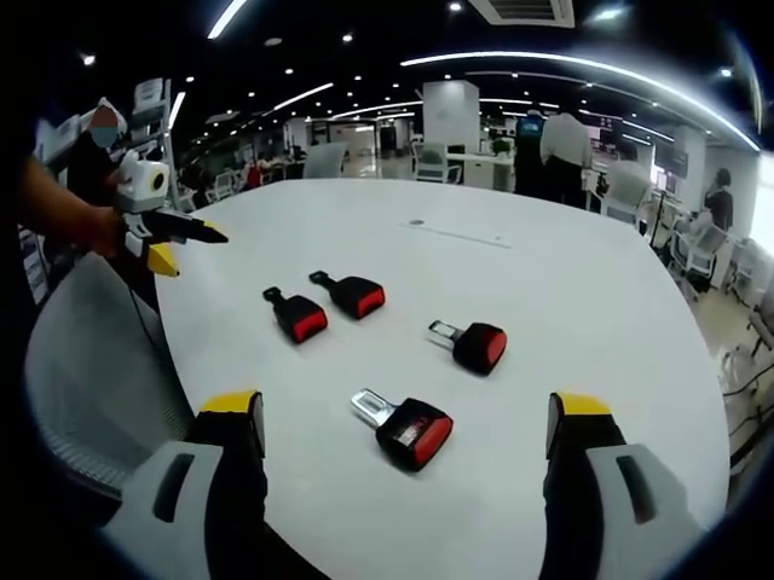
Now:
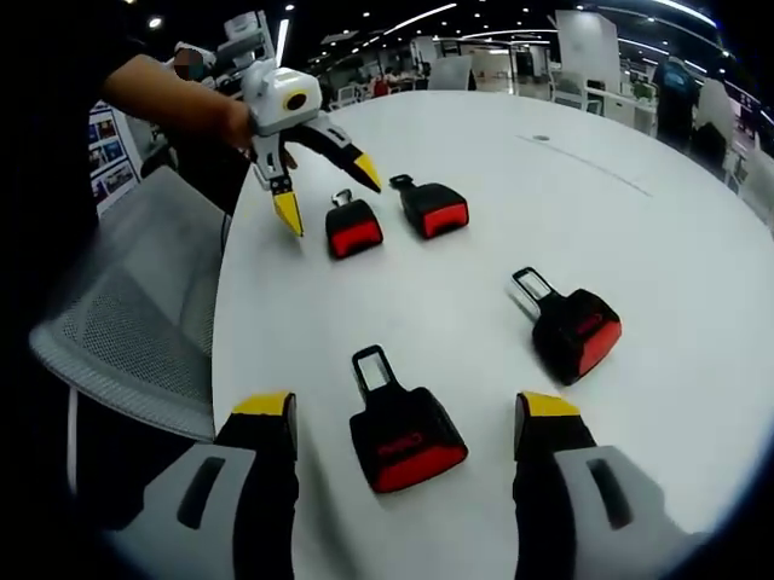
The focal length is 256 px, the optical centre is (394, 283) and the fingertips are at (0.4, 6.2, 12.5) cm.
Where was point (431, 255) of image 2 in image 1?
[366, 328]
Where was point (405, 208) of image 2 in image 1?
[333, 298]
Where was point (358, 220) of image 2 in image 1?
[309, 312]
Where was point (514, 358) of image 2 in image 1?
[447, 371]
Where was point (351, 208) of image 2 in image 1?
[297, 303]
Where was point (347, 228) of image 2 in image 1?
[302, 319]
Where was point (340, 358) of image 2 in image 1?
[336, 409]
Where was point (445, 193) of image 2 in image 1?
[365, 284]
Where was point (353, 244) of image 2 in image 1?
[308, 330]
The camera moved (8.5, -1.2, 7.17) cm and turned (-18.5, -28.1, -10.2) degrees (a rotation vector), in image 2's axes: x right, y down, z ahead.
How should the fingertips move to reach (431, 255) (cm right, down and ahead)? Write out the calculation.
In image 1: (366, 328)
Lens distortion: small
Without the rotation = (366, 328) rotated by (18.5, 28.1, 10.2) degrees = (497, 249)
Parallax in x = 497 - 431 = 66 px
Pixels from centre = 497 - 394 = 103 px
Depth = (focal length · move right - pixels from centre · move ahead) / parallax = (256 · 8.5 - 103 · 7.17) / 66 = (2176 - 738.51) / 66 = 1437.49 / 66 = 21.8 cm
Right of the camera = (x - centre x) · depth / focal length = (431 - 394) · 21.8 / 256 = 3.2 cm
Down from the camera = (y - centre y) · depth / focal length = (255 - 283) · 21.8 / 256 = -2.4 cm
From the fingertips = (right, down, depth) - fingertips = (3.2, -2.4, 21.8) - (0.4, 6.2, 12.5) = (2.8, -8.6, 9.3) cm
Between the fingers? no
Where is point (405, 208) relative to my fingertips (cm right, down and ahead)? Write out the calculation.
In image 1: (333, 298)
Lens distortion: small
Without the rotation = (333, 298) rotated by (18.5, 28.1, 10.2) degrees = (468, 212)
Parallax in x = 468 - 405 = 63 px
Pixels from centre = 468 - 394 = 74 px
Depth = (focal length · move right - pixels from centre · move ahead) / parallax = (256 · 8.5 - 74 · 7.17) / 63 = (2176 - 530.58) / 63 = 1645.42 / 63 = 26.1 cm
Right of the camera ≈ 1.2 cm
Down from the camera ≈ -7.9 cm
From the fingertips = (right, down, depth) - fingertips = (1.2, -7.9, 26.1) - (0.4, 6.2, 12.5) = (0.8, -14.1, 13.6) cm
Between the fingers? no
